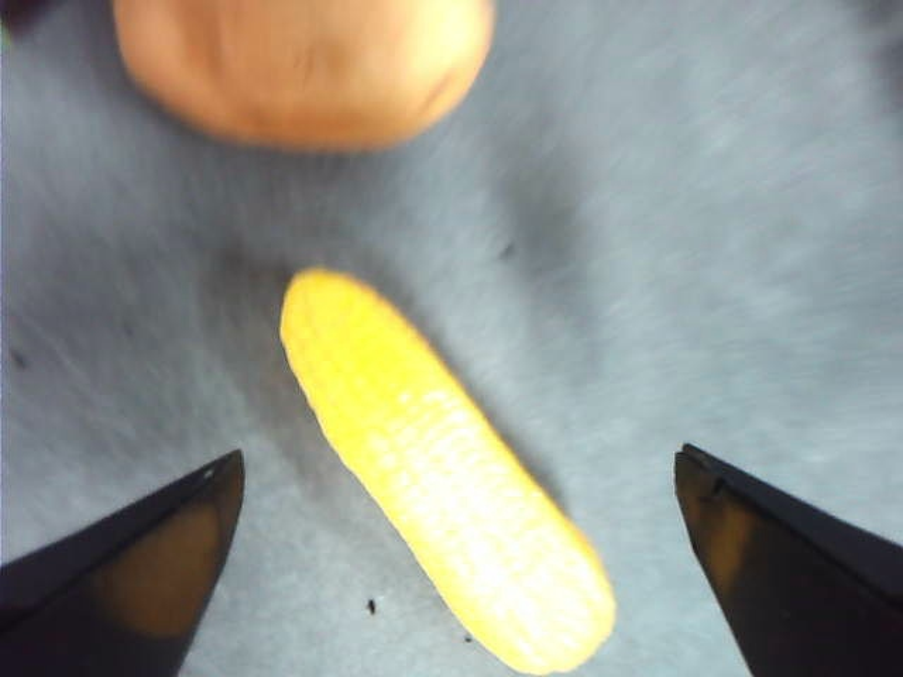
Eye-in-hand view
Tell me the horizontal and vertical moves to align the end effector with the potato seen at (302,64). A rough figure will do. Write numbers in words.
left four centimetres, then up eight centimetres

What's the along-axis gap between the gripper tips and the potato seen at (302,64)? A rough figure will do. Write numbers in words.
five centimetres

